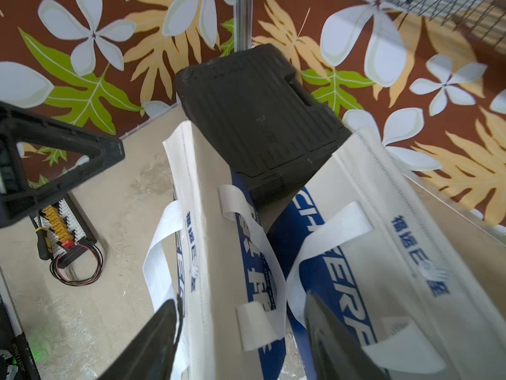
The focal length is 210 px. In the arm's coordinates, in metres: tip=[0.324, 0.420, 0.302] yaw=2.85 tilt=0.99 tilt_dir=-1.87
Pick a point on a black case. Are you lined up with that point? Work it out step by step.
Black case: at (254, 108)
Spot straight below the gripper: (241, 314)
Offset right in the picture ≈ 0.028 m
Offset up in the picture ≈ 0.360 m
Picture right, in the arm's axes = (cos(yaw), sin(yaw)) = (cos(2.85), sin(2.85)) = (-0.958, 0.287)
Picture up, in the arm's axes = (-sin(yaw), cos(yaw)) = (-0.287, -0.958)
Move = offset right × picture right + offset up × picture up = 0.028 × (-0.958, 0.287) + 0.360 × (-0.287, -0.958) = (-0.130, -0.337) m
Goal = tip + move = (0.324, 0.420) + (-0.130, -0.337) = (0.194, 0.083) m
Distance to move = √((-0.130)² + (-0.337)²) = 0.361 m
Lined up (within 0.02 m)? 0.361 ≥ 0.02, so no
